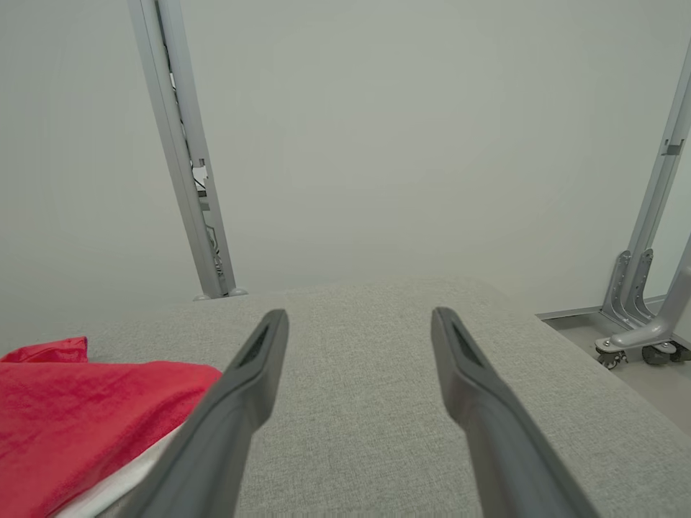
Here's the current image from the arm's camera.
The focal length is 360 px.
What's the camera depth reading for the surface at (322, 414)?
(a) 133 mm
(b) 255 mm
b
Guess how far the surface at (350, 451) is from the lens.
(a) 225 mm
(b) 48 mm
(c) 104 mm
a
What distance is the surface at (653, 274) from the camera at?
(a) 523 mm
(b) 1349 mm
(c) 840 mm
c
